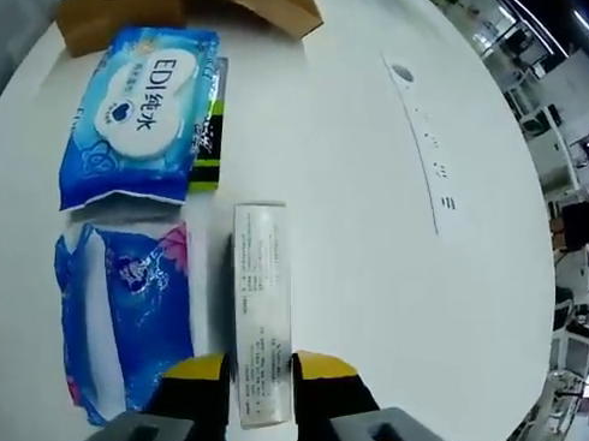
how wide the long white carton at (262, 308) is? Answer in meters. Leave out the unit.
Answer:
0.027
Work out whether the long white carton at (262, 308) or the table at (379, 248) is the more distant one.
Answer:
table
